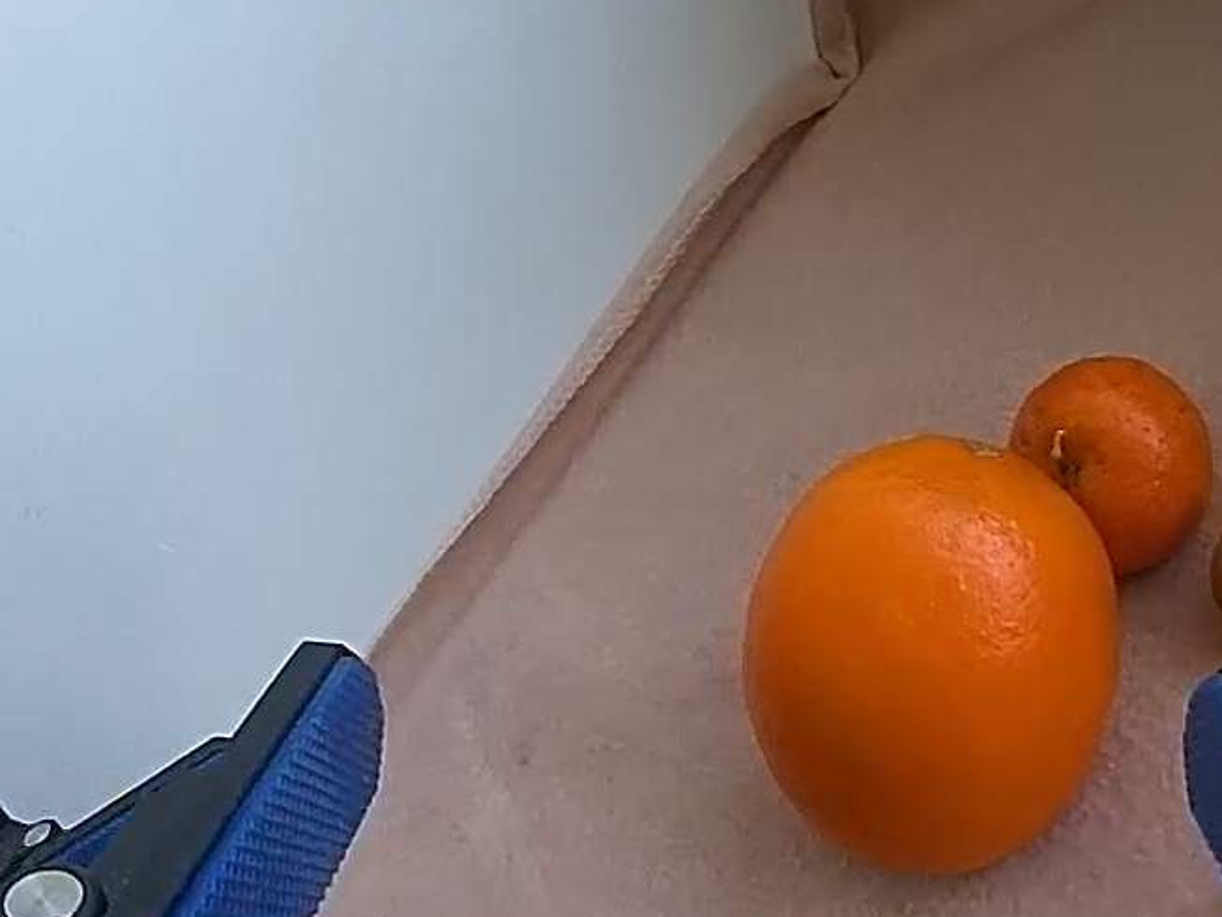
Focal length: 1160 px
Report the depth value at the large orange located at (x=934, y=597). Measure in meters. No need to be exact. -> 0.17 meters
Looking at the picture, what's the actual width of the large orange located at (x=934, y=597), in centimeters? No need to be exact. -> 6 centimeters
